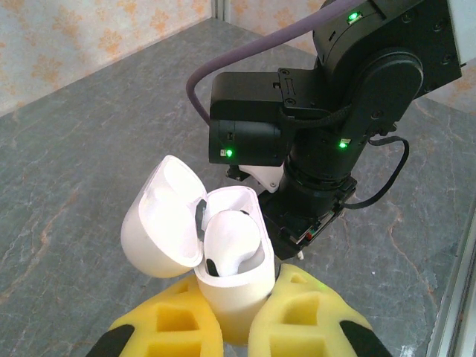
position of the white earbud wrt camera, x right, y up, z backward, units cm? 0.0, -1.5, -7.3
